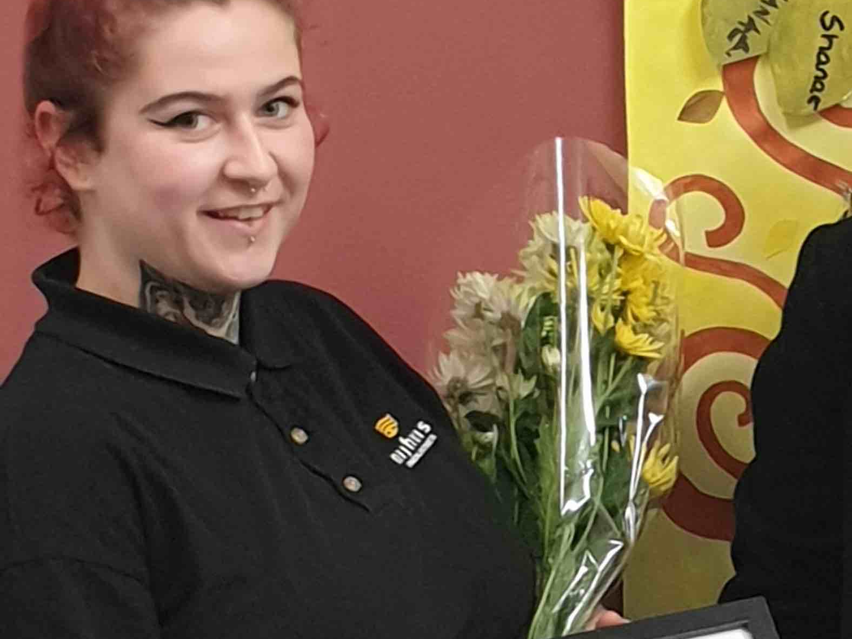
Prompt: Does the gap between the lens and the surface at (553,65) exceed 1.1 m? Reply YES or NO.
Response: YES.

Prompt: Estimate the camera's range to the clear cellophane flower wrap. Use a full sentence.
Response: Relative to the camera, the clear cellophane flower wrap sits at a depth of 2.30 m.

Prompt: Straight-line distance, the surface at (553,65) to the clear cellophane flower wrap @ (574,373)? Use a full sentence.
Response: The surface at (553,65) and the clear cellophane flower wrap @ (574,373) are 0.42 m apart.

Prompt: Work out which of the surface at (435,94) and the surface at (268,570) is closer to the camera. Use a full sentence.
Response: In this photo, of the surface at (435,94) and the surface at (268,570), the one closer to the camera is the surface at (268,570).

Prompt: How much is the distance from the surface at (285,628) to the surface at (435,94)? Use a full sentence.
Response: The surface at (285,628) and the surface at (435,94) are 0.71 m apart.

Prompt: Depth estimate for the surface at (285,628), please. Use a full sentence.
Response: From where the picture was taken, the surface at (285,628) is about 2.05 m away.

